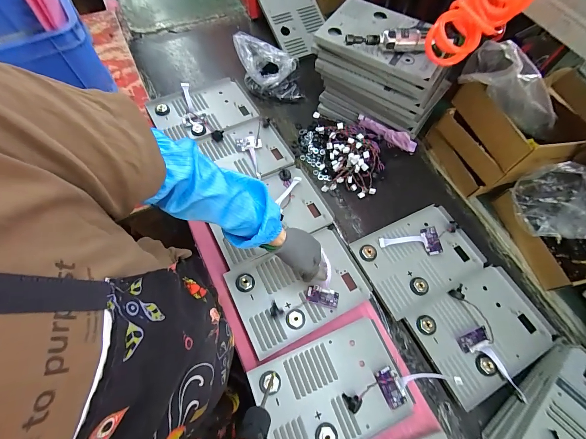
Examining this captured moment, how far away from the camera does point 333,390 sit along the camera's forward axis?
516 mm

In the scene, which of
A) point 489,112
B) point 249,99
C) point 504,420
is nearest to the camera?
point 504,420

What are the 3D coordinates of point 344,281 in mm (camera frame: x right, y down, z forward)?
(112, 134, 609)

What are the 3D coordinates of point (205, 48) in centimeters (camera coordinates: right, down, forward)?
(-29.0, -56.3, 92.9)

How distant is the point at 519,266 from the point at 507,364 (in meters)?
0.222

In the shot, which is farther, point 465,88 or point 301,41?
point 301,41

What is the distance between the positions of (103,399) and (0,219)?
0.128 metres

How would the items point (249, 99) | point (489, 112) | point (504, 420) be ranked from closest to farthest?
point (504, 420) → point (489, 112) → point (249, 99)

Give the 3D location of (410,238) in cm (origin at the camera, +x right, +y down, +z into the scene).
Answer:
(26.4, 4.2, 63.1)

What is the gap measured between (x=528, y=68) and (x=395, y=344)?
0.641 meters

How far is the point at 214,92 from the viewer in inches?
33.13

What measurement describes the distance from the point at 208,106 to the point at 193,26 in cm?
39.1

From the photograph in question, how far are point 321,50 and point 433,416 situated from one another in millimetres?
786

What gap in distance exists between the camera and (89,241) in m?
0.211

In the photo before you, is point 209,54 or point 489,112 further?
point 209,54

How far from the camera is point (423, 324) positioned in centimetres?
56.2

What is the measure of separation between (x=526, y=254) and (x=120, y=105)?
0.813 metres

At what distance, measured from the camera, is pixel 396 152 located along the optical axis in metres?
0.758

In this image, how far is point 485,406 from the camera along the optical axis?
528 mm

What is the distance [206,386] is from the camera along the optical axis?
334 mm

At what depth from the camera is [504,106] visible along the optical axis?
2.118 ft

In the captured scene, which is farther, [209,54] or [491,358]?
[209,54]

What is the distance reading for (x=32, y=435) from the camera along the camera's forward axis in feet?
0.487
